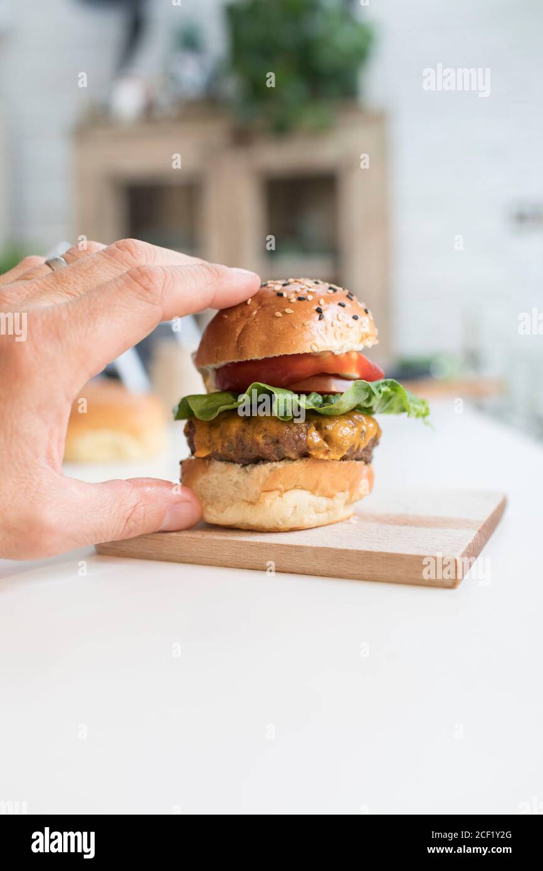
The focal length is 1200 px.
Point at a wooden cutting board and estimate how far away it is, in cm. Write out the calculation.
Pixel: (348, 545)
Endpoints: (100, 552), (494, 528)
Apparent size = √((494 − 100)² + (552 − 528)²) = 395 px
True size ≈ 14.9 cm
Depth = focal length × true size / apparent size = 1200 × 14.9 / 395 = 45.3 cm
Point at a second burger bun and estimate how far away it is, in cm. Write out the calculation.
Pixel: (277, 492)
Endpoints: (183, 484), (370, 490)
Apparent size = √((370 − 183)² + (490 − 484)²) = 187 px
True size ≈ 7.3 cm
Depth = focal length × true size / apparent size = 1200 × 7.3 / 187 = 46.8 cm
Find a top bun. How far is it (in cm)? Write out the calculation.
Pixel: (287, 323)
Endpoints: (201, 339), (369, 311)
Apparent size = √((369 − 201)² + (339 − 311)²) = 170 px
True size ≈ 6.6 cm
Depth = focal length × true size / apparent size = 1200 × 6.6 / 170 = 46.6 cm
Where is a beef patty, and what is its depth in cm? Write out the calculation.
Pixel: (283, 438)
Endpoints: (188, 438), (380, 435)
Apparent size = √((380 − 188)² + (438 − 435)²) = 192 px
True size ≈ 7.5 cm
Depth = focal length × true size / apparent size = 1200 × 7.5 / 192 = 46.9 cm
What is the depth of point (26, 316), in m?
0.411
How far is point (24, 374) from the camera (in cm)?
40.7
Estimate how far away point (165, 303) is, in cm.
43.2
